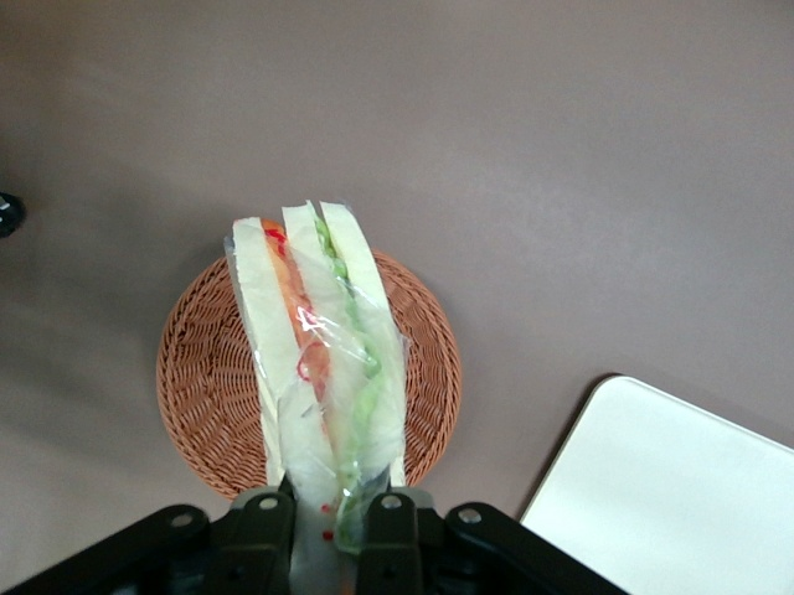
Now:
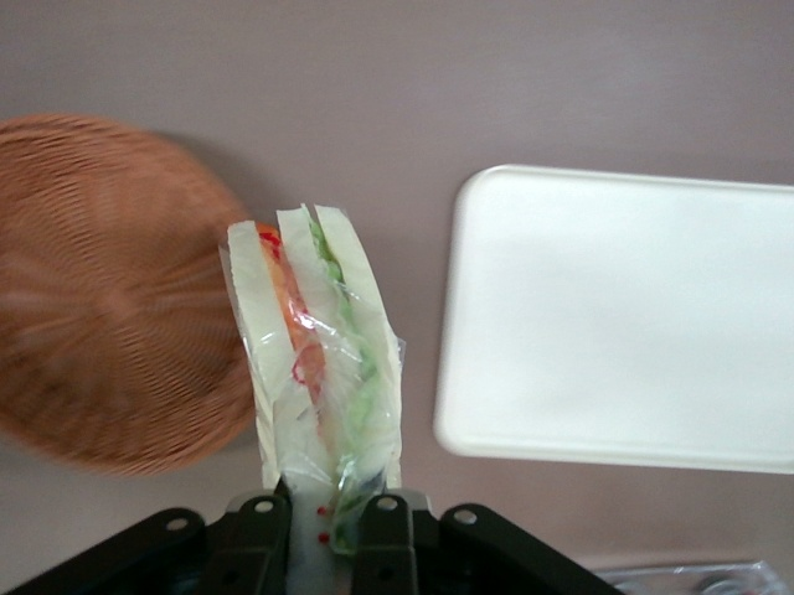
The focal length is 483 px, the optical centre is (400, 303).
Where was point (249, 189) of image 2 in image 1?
[450, 326]
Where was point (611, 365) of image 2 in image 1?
[648, 536]
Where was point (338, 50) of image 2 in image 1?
[554, 260]
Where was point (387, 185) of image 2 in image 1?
[547, 358]
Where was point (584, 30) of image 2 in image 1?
[713, 308]
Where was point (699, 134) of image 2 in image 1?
[759, 398]
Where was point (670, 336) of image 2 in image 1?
[695, 528]
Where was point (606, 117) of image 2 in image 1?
[706, 366]
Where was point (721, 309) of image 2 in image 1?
[735, 520]
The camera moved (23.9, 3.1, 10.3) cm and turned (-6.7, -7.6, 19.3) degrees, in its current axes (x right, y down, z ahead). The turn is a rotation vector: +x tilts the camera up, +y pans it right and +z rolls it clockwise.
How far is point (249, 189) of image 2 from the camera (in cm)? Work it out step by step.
In image 1: (450, 326)
Lens distortion: small
Without the rotation = (450, 326) rotated by (6.7, 7.6, -19.3) degrees = (511, 241)
Parallax in x = 511 - 249 = 262 px
Pixels from centre = 511 - 400 = 111 px
Depth = (focal length * move right - pixels from centre * move ahead) / parallax = (483 * 23.9 - 111 * 10.3) / 262 = (11543.7 - 1143.3) / 262 = 10400.4 / 262 = 39.7 cm
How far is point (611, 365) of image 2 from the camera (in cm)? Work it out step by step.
In image 1: (648, 536)
Lens distortion: small
Without the rotation = (648, 536) rotated by (6.7, 7.6, -19.3) degrees = (782, 380)
Parallax in x = 782 - 611 = 171 px
Pixels from centre = 782 - 400 = 382 px
Depth = (focal length * move right - pixels from centre * move ahead) / parallax = (483 * 23.9 - 382 * 10.3) / 171 = (11543.7 - 3934.6) / 171 = 7609.1 / 171 = 44.5 cm
